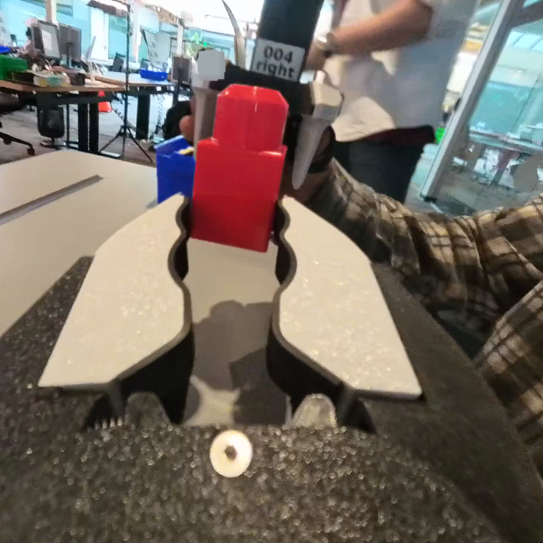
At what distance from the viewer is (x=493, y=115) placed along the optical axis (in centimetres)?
339.7

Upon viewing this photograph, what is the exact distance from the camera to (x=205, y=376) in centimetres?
28.6

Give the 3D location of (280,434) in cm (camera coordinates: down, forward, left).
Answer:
(2.5, 5.6, -0.1)

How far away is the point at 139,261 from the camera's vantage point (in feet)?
0.289

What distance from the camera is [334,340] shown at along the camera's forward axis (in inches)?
3.00

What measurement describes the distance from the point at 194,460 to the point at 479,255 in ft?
1.426

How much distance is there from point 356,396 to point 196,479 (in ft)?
0.105

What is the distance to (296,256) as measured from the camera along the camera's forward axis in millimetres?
96

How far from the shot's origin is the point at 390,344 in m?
0.077

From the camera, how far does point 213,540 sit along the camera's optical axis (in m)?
0.046

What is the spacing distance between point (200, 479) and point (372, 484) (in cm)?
2.4

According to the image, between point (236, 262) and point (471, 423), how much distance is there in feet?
1.310

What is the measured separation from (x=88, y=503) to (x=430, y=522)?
0.148ft

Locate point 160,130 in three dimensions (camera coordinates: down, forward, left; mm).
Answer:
(-2022, 4336, 1602)

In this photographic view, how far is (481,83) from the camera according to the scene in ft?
11.482

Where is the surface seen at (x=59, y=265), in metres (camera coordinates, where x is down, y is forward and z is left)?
(-0.009, 0.355, 0.243)

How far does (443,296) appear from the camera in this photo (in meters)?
0.407
